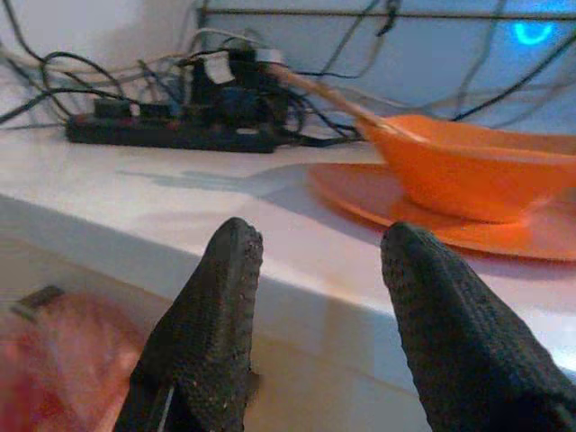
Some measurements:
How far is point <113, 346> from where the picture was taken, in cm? 23.8cm
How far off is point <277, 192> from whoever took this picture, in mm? 310mm
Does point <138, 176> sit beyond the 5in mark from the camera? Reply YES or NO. YES
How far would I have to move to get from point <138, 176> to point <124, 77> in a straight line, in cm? 35.7cm
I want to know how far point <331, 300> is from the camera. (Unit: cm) 17.0cm
